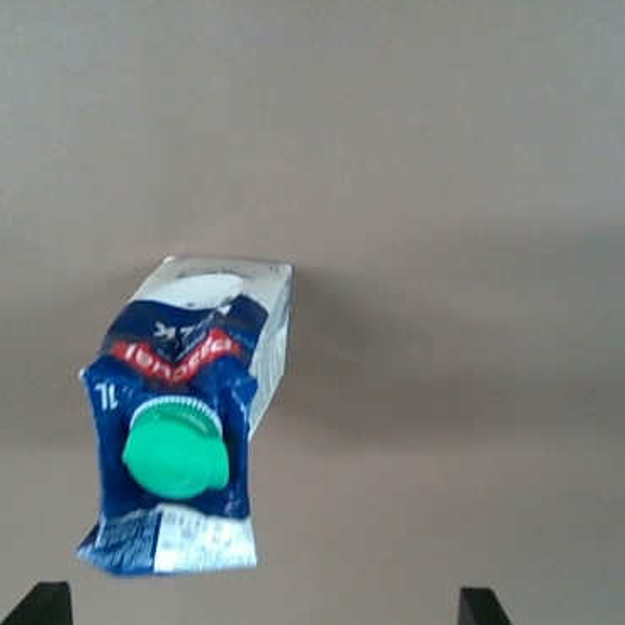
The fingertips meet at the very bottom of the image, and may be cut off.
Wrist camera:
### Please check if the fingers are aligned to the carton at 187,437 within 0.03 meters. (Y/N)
N

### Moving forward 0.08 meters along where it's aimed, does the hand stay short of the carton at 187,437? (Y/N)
N

